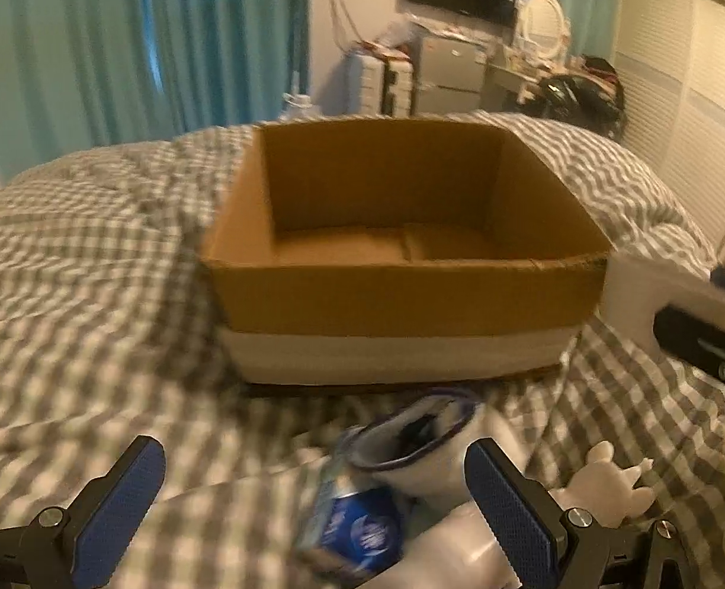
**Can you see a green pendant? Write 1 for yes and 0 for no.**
0

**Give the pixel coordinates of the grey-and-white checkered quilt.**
x=50, y=316

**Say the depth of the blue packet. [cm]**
14.1 centimetres

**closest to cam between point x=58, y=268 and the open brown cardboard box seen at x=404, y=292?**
The open brown cardboard box seen at x=404, y=292

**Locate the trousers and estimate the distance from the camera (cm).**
I don't see the trousers anywhere in the frame.

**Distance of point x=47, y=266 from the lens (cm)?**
21.1 centimetres

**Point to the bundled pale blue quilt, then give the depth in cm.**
I don't see any bundled pale blue quilt in this image.

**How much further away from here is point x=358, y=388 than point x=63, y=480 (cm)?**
12.5 centimetres

